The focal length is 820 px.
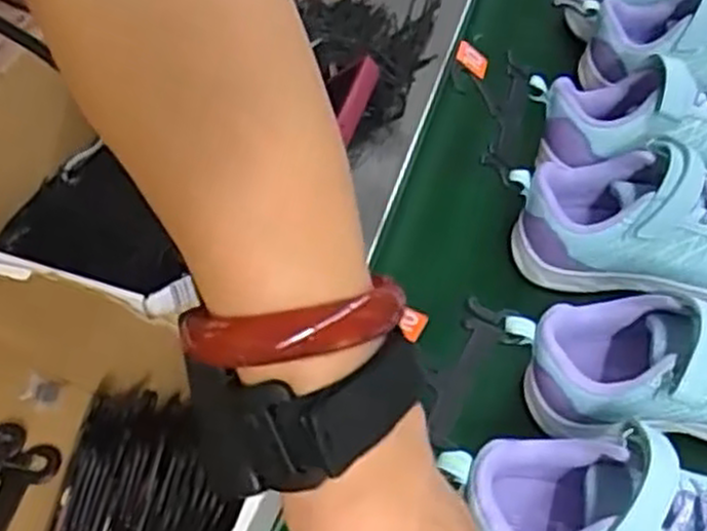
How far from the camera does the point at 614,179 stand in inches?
20.18

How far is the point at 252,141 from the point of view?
228mm

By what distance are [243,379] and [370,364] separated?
0.038 metres

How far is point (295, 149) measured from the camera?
234 millimetres

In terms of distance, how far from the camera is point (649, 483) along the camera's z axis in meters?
0.357

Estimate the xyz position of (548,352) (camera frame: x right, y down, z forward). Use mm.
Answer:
(103, 46, 426)

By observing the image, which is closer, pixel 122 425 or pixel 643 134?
pixel 122 425

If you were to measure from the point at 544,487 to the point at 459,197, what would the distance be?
0.204m

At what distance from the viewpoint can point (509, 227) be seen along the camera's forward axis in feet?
1.767

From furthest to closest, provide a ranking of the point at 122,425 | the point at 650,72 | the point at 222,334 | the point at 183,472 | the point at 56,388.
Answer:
the point at 650,72
the point at 56,388
the point at 122,425
the point at 183,472
the point at 222,334

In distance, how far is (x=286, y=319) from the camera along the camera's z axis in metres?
0.239

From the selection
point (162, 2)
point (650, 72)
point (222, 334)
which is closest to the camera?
point (162, 2)

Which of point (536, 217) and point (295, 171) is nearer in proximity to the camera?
point (295, 171)

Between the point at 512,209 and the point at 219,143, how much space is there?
1.097ft

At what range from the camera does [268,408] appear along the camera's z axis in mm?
245

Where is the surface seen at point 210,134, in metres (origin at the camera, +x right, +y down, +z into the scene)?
(-0.039, -0.036, 0.227)

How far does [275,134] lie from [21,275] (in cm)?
24.2

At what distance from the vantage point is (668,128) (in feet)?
1.650

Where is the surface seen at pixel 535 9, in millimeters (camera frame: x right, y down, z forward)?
(153, -216, 682)

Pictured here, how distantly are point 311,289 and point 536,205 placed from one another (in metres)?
0.282

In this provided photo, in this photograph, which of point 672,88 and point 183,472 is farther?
point 672,88

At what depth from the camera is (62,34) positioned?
23.5 centimetres

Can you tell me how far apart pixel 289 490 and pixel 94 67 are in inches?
5.33
